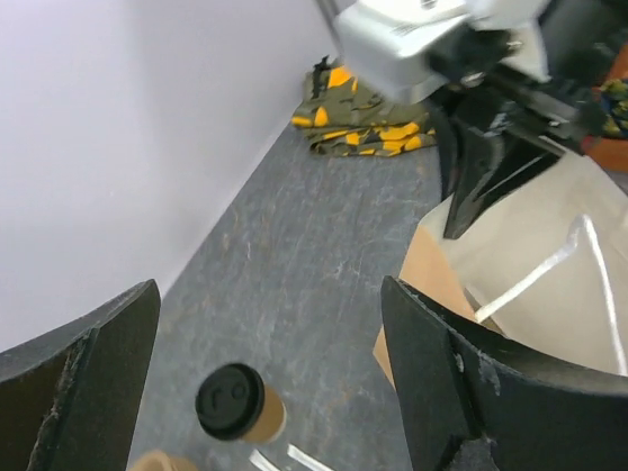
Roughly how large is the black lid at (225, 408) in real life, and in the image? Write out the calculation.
Real size ≈ 8.3 cm
Edges: (212, 435), (247, 366)
Size in pixels = √((247 − 212)² + (435 − 366)²) = 77 px
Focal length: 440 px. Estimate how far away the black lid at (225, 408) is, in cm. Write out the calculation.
Depth = focal length × real size ÷ size in pixels = 440 × 8.3 ÷ 77 = 47.4 cm
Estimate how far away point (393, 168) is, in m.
0.718
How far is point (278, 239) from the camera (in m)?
0.753
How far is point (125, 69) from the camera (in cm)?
67.4
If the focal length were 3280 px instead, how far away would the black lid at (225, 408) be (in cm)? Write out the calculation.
Depth = focal length × real size ÷ size in pixels = 3280 × 8.3 ÷ 77 = 353.6 cm
